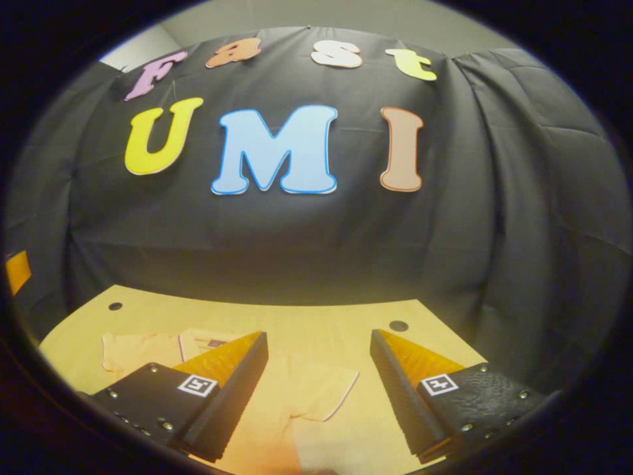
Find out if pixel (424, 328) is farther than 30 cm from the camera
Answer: yes
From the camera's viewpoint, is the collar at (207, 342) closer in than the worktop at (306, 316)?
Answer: yes
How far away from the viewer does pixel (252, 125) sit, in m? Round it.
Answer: 0.52 m
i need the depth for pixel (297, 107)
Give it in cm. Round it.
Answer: 53 cm
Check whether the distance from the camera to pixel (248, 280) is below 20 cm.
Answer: no
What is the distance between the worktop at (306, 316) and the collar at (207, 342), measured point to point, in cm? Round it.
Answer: 27 cm
